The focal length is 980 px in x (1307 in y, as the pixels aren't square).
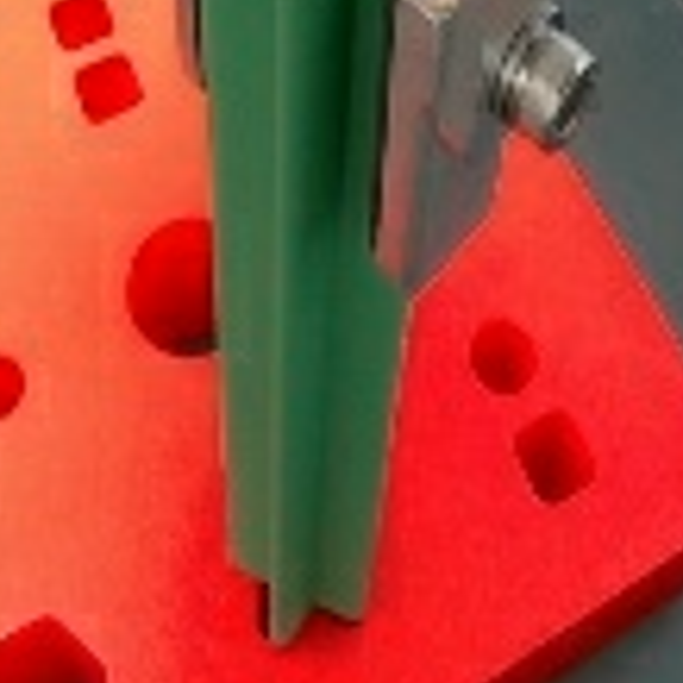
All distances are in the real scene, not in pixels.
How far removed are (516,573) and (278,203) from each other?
133 millimetres

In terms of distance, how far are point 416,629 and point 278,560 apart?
0.172 feet

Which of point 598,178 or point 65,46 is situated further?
point 598,178

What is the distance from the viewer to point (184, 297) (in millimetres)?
304

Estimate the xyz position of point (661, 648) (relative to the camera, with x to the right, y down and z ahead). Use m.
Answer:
(0.094, 0.068, 0.296)

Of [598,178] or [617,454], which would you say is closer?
[617,454]

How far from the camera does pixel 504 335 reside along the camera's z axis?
0.917ft

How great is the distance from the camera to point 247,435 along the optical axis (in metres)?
0.188

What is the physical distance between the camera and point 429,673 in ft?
0.778

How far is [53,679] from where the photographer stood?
0.858 ft

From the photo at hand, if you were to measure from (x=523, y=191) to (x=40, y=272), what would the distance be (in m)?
0.142

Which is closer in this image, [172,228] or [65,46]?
[172,228]

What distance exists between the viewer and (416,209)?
125mm

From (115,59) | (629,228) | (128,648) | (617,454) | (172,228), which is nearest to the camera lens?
(128,648)

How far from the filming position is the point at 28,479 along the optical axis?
248mm

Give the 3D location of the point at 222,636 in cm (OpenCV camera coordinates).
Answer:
(-2.9, 5.3, 23.7)

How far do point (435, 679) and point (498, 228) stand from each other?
4.04 inches

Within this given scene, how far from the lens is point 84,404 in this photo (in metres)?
0.257

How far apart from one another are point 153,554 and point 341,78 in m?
0.137

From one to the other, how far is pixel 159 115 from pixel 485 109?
0.197 metres

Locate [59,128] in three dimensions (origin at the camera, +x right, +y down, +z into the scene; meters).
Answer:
(-0.086, -0.049, 0.292)

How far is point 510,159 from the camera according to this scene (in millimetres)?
299

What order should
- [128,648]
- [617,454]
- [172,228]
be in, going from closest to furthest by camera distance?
[128,648] < [617,454] < [172,228]
